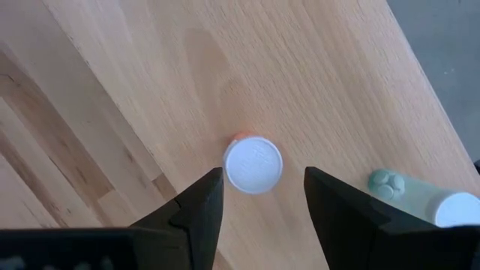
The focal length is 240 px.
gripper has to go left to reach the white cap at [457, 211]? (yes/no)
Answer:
no
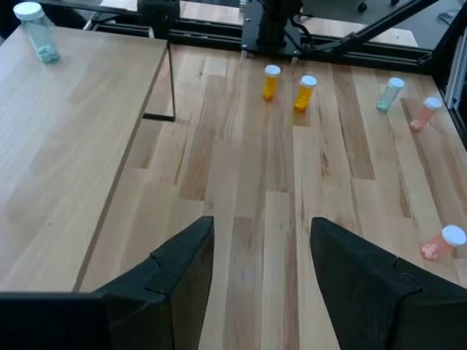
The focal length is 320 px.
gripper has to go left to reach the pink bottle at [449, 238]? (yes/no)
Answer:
no
